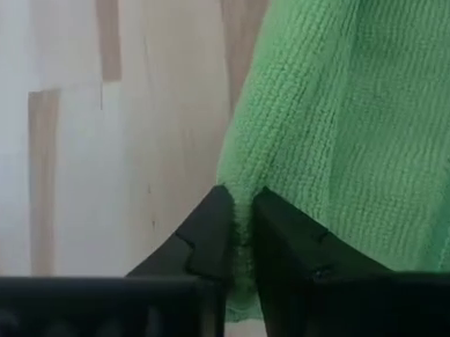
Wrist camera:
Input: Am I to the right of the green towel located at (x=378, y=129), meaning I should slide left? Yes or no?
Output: no
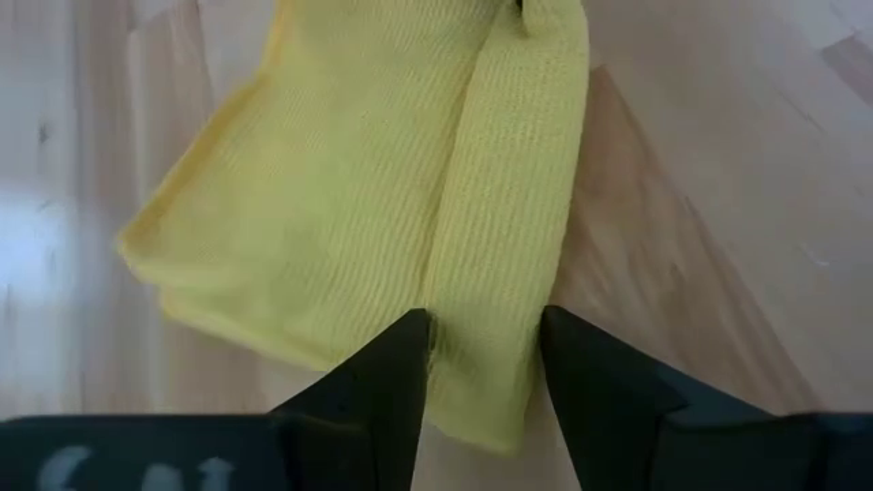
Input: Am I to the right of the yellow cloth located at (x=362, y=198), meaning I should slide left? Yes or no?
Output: yes
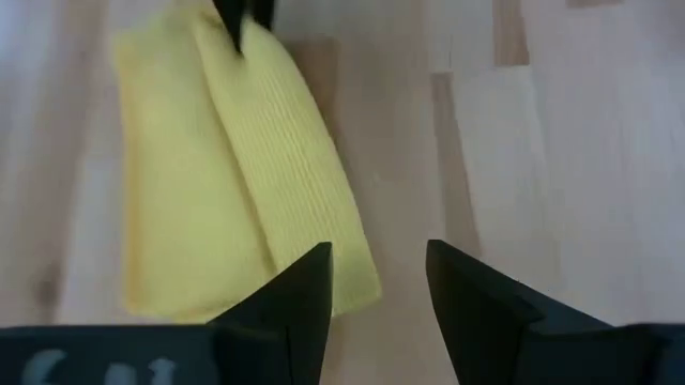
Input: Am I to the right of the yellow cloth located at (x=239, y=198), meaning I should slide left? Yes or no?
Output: yes
